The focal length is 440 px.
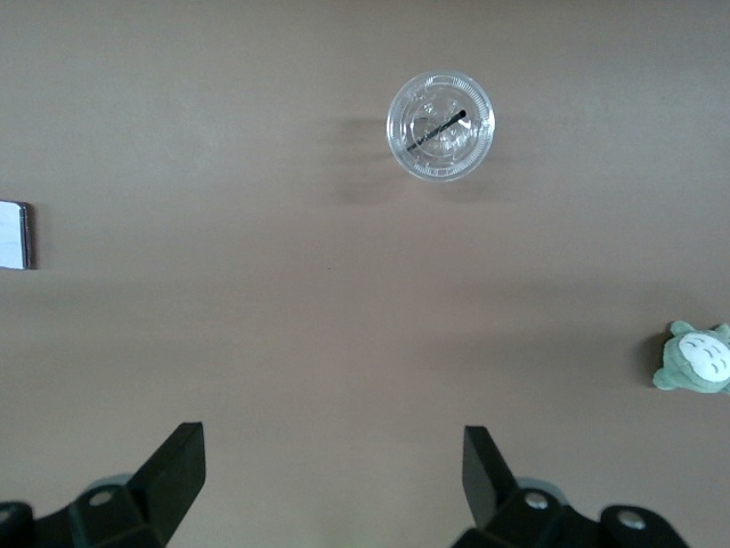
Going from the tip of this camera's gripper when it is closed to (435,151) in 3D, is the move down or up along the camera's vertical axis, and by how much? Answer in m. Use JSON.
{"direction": "up", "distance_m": 0.179}

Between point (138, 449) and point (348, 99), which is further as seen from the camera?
point (138, 449)

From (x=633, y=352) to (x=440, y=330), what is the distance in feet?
0.86

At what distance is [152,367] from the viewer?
601 millimetres

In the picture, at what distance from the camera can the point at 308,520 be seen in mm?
644

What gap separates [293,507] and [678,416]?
556mm

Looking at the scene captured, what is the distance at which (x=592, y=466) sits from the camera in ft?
2.03

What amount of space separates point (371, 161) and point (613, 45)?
1.031 ft

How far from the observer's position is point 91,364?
0.60m

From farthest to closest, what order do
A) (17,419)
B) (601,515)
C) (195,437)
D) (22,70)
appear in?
(17,419), (22,70), (195,437), (601,515)

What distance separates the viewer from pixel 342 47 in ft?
1.70

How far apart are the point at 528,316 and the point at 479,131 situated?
280 millimetres

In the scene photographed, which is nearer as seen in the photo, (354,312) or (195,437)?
(195,437)

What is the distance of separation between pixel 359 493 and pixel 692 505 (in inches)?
18.85

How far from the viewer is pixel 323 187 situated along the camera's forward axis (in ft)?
1.81

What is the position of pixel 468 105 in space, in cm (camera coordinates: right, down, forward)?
(9.0, -15.3, 39.6)

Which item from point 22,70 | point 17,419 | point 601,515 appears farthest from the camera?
point 17,419

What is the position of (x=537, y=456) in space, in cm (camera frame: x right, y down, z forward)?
(23.9, 25.4, 61.8)

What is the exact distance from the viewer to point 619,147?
53.6 cm

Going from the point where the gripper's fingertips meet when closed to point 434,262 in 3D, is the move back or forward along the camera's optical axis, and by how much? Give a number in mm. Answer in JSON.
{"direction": "forward", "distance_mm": 403}

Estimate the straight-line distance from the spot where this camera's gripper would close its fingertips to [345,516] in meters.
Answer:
0.56

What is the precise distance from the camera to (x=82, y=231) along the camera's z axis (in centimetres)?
56.7

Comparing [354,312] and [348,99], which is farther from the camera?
[354,312]

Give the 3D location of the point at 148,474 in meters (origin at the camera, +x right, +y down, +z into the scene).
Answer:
(-0.058, 0.053, 0.117)

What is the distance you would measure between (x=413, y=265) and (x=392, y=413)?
209mm

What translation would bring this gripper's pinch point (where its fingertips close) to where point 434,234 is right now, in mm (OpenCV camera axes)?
(94, -112, 396)

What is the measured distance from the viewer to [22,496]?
2.102 feet
